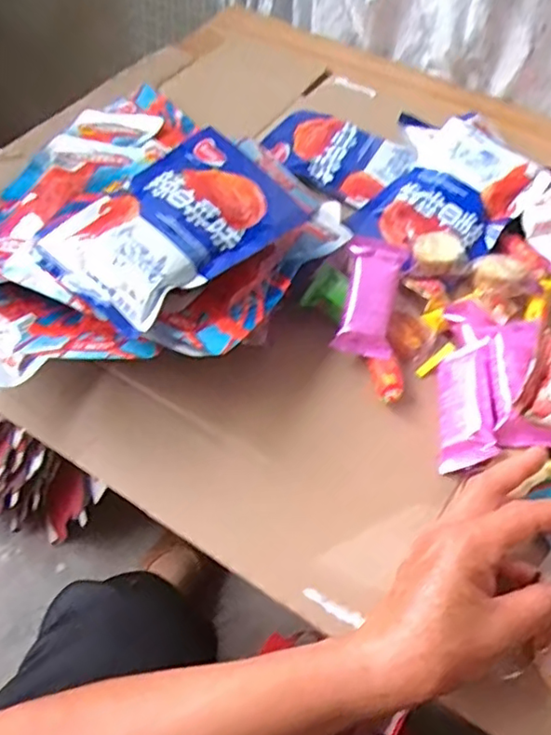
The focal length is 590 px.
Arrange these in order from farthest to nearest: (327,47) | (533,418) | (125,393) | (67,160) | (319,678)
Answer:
(327,47) > (67,160) > (125,393) > (533,418) > (319,678)

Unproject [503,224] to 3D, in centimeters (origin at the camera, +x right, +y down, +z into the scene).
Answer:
(20.1, -12.6, 51.8)

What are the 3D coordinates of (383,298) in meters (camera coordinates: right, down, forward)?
(0.081, -0.052, 0.441)

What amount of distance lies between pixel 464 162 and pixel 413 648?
1.400 feet

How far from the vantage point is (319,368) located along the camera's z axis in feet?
1.52

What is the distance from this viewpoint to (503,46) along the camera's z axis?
64.4 cm

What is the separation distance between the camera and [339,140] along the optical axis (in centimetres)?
58.6

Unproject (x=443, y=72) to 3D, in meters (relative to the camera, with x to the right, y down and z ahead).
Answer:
(0.201, -0.354, 0.704)

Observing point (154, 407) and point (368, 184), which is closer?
point (154, 407)

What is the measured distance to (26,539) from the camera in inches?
33.33

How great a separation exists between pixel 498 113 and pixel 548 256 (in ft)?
0.91

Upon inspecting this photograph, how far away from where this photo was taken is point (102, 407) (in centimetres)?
43.4

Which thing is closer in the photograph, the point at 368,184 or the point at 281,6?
the point at 368,184

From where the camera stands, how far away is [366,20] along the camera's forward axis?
0.71 meters

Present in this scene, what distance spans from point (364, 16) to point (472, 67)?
0.15 metres

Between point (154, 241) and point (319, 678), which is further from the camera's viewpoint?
point (154, 241)

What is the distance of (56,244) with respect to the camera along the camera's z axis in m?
0.42

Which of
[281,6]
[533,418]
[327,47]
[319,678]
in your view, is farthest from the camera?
[281,6]

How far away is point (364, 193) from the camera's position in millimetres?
567

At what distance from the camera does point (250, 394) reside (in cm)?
46.4

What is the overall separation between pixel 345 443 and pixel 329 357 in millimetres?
68

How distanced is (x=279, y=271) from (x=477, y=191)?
0.685 ft

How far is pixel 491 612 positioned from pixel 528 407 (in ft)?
0.46
